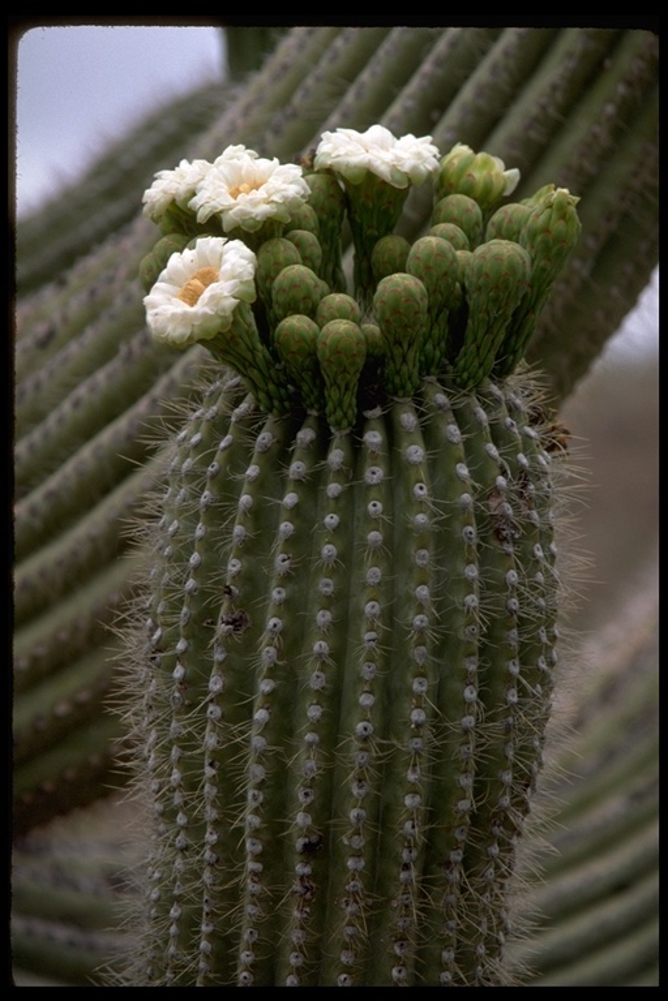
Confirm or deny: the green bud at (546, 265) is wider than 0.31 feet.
nope

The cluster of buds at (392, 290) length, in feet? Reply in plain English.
The longest visible dimension of the cluster of buds at (392, 290) is 1 foot.

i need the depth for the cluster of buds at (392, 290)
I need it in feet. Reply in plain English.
The cluster of buds at (392, 290) sits 4 feet from the camera.

